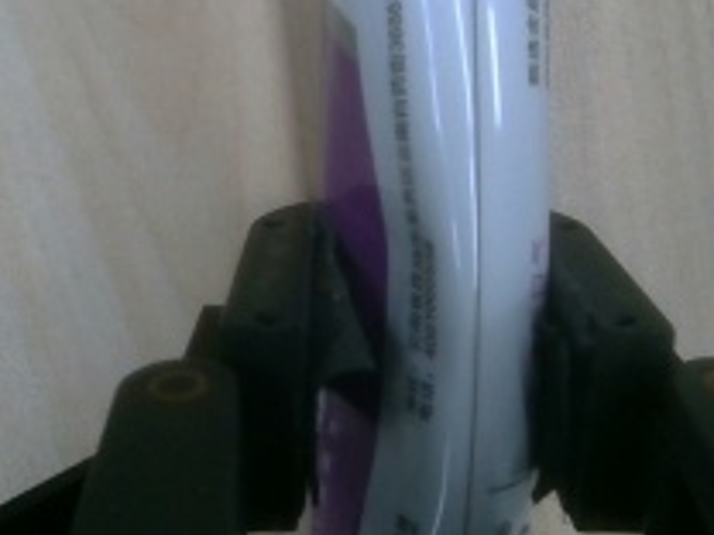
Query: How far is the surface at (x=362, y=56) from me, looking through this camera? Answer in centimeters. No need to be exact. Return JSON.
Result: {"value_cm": 7}
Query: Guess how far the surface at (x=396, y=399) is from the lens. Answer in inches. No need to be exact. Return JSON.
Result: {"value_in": 3}
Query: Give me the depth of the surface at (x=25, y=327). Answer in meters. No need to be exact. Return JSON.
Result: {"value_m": 0.11}
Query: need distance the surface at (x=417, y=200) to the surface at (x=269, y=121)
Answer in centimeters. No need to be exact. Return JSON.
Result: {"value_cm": 4}
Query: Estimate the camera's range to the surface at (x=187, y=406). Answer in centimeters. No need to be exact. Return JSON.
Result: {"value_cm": 7}
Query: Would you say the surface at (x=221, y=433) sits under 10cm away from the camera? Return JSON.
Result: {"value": true}
